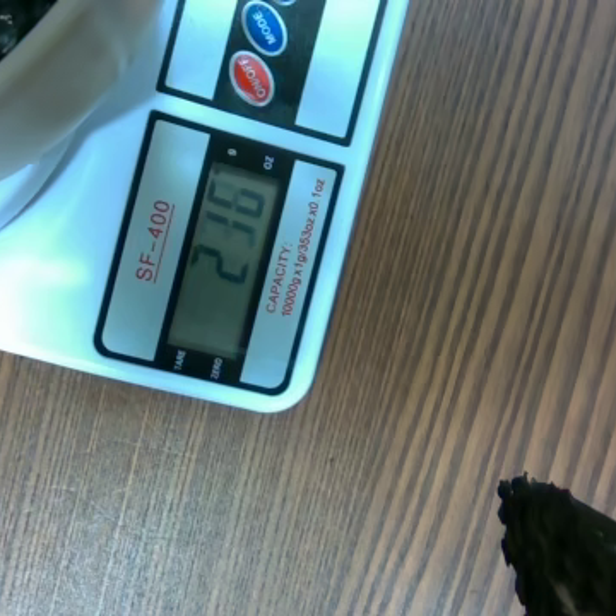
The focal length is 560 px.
| fingertip offset to the bowl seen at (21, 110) (millimeters) | left by 32, up by 63 and forward by 11 |
| lateral and vertical TCP move to the display (millimeters) | left by 10 and up by 16 |
| move to the scale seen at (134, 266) in tool frame (millimeters) | left by 34, up by 16 and forward by 71 |
| the display forward offset from the gripper tips along the approach axis (millimeters) | 73 |
